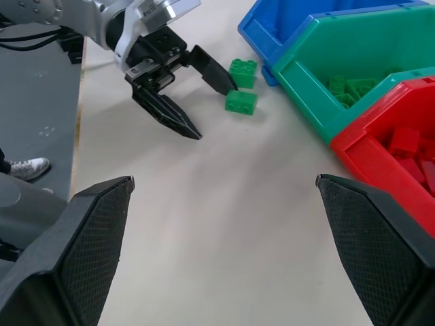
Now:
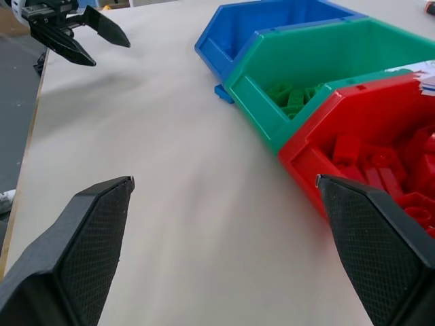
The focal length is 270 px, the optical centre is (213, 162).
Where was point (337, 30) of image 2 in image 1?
[394, 18]
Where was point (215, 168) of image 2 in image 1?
[262, 151]
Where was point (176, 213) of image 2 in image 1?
[227, 193]
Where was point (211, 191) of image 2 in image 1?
[260, 174]
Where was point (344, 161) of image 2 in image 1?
[399, 153]
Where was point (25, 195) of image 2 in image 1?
[80, 165]
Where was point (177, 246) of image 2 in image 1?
[230, 225]
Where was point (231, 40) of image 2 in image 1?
[276, 22]
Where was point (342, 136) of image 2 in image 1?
[400, 129]
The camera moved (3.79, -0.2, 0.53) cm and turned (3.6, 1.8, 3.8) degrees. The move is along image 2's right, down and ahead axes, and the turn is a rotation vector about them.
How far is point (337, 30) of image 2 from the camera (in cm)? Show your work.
Same point in image 1: (394, 18)
Lens distortion: small
Corrected for the turn = (394, 18) rotated by (-3.6, -1.8, -3.8) degrees = (368, 31)
Shift in x = 368 - 337 = 31 px
Pixels from centre = 368 - 213 = 155 px
Depth = (focal length * move right - pixels from centre * move ahead) / shift = (270 * 3.79 - 155 * 0.53) / 31 = (1023.3 - 82.15) / 31 = 941.15 / 31 = 30.4 cm
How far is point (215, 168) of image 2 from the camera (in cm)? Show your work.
Same point in image 1: (262, 151)
Lens distortion: small
Corrected for the turn = (262, 151) rotated by (-3.6, -1.8, -3.8) degrees = (253, 165)
Shift in x = 253 - 215 = 38 px
Pixels from centre = 253 - 213 = 40 px
Depth = (focal length * move right - pixels from centre * move ahead) / shift = (270 * 3.79 - 40 * 0.53) / 38 = (1023.3 - 21.2) / 38 = 1002.1 / 38 = 26.4 cm
